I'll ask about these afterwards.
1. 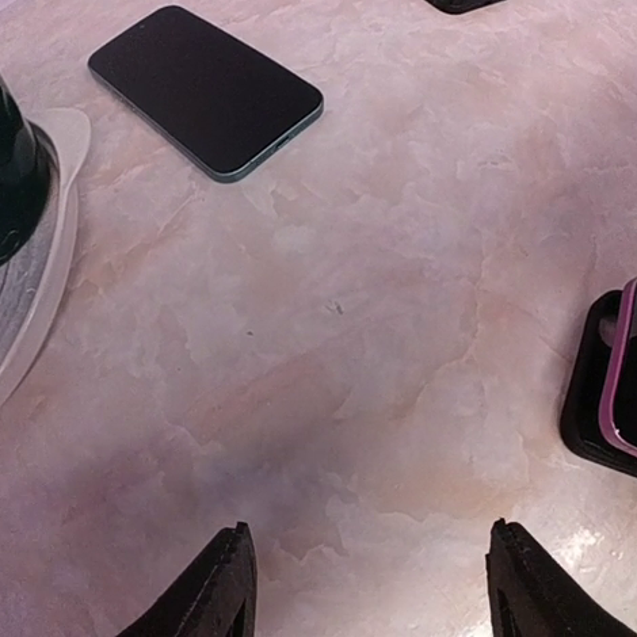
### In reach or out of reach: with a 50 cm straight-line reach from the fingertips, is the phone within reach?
Yes

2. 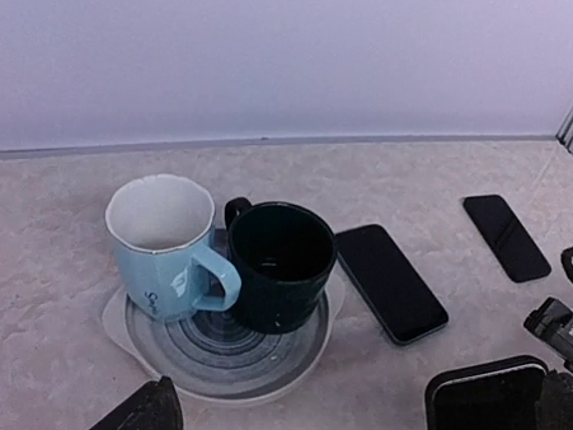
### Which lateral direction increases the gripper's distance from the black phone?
Left

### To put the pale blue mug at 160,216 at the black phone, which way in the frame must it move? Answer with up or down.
Down

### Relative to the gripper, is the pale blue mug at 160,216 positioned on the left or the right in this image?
Left

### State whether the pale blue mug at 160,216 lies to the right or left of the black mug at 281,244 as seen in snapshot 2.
Left

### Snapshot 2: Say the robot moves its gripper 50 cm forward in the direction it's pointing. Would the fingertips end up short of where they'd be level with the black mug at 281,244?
No

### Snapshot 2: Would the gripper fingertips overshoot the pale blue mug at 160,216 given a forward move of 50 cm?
Yes

